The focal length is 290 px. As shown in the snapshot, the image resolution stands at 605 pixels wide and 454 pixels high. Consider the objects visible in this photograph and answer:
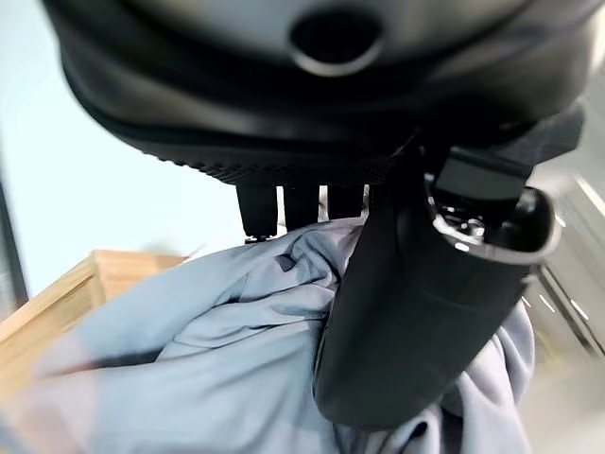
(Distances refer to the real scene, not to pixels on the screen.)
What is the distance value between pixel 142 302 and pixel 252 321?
0.153 ft

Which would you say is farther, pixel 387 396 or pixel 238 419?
pixel 238 419

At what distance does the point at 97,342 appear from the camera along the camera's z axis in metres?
0.116

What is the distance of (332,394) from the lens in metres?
0.105

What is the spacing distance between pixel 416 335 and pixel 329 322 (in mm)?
40

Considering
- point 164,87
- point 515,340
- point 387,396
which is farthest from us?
point 515,340

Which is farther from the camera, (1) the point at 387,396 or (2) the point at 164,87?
(1) the point at 387,396

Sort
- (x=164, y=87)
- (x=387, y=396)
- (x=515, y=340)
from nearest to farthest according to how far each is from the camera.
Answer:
(x=164, y=87)
(x=387, y=396)
(x=515, y=340)

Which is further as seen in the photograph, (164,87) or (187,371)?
(187,371)

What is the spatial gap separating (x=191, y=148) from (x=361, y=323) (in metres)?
0.062

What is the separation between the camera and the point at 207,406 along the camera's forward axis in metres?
0.118

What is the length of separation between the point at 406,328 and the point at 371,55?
0.060 meters

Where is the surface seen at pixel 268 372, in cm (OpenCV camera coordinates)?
(-1.9, 5.4, 11.7)

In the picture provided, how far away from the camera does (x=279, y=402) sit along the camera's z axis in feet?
0.386

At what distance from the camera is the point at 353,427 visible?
0.108 meters

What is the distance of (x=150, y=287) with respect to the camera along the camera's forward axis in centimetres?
11.9

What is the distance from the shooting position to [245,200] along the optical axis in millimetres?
115

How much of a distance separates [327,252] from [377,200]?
1.95 inches

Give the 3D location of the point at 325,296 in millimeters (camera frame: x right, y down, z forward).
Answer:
(4, 24, 116)

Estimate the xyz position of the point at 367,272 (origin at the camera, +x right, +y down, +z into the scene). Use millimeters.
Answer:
(14, 9, 78)

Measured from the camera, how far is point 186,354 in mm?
120

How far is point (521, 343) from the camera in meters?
0.117

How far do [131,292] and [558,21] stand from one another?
0.147 meters
